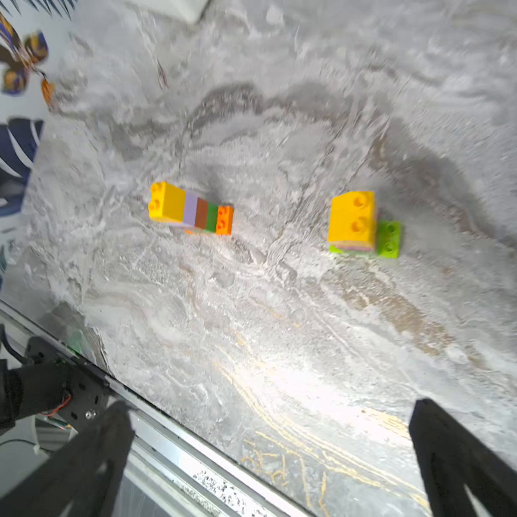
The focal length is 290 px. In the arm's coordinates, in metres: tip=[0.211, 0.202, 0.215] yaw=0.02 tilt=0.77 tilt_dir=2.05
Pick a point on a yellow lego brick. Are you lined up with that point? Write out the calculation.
Yellow lego brick: pixel (166, 207)
Where the gripper would land if it went straight down: (361, 354)
Offset right in the picture ≈ -0.171 m
Offset up in the picture ≈ 0.131 m
Picture right, in the arm's axes = (cos(yaw), sin(yaw)) = (cos(0.02), sin(0.02)) = (1.000, 0.020)
Picture up, in the arm's axes = (-sin(yaw), cos(yaw)) = (-0.020, 1.000)
Move = offset right · picture right + offset up · picture up = -0.171 · (1.000, 0.020) + 0.131 · (-0.020, 1.000) = (-0.174, 0.128) m
New position = tip + move = (0.211, 0.202) + (-0.174, 0.128) = (0.037, 0.330) m
Length of the move = √((-0.174)² + 0.128²) = 0.216 m
Lined up (within 0.02 m)? 0.216 ≥ 0.02, so no
